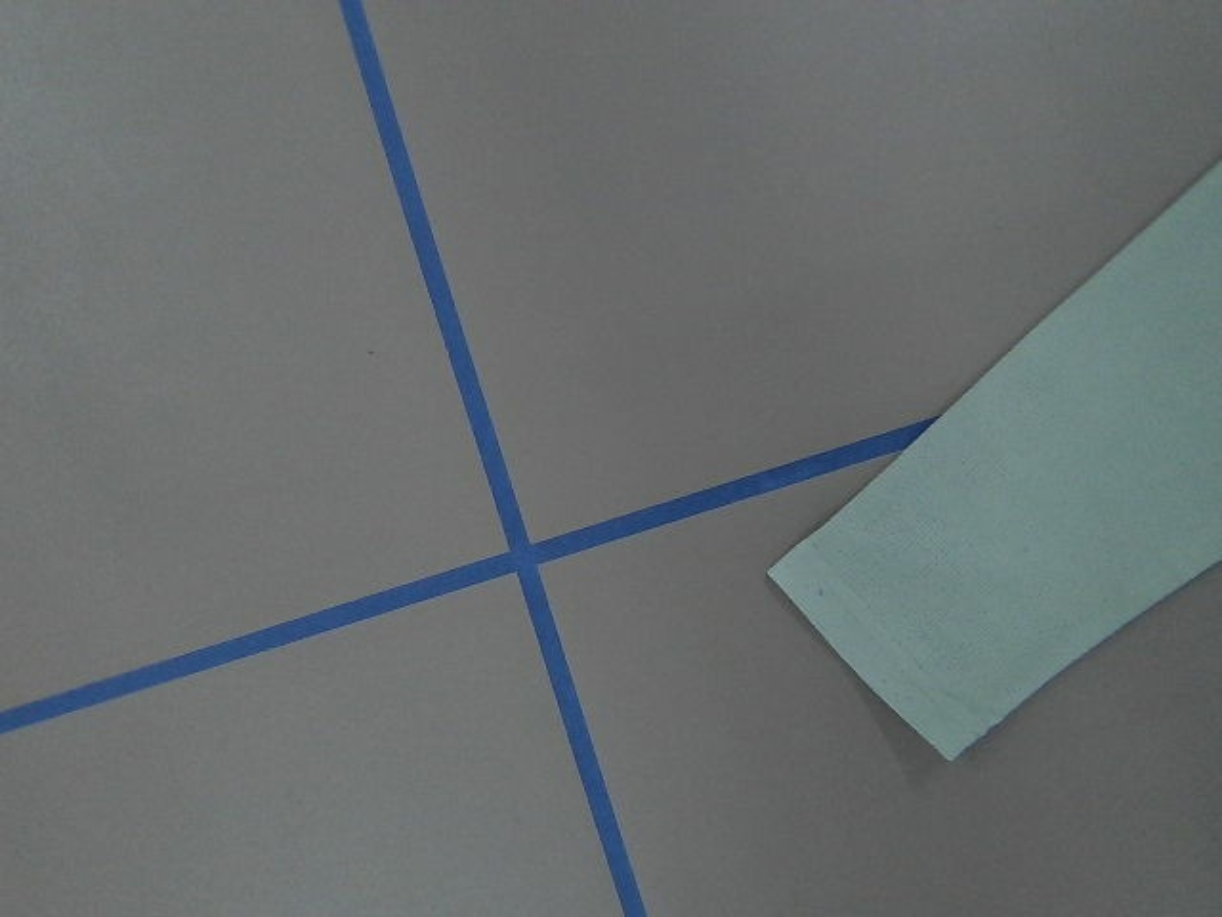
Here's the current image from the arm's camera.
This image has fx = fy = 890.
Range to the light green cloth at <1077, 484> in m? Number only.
0.413

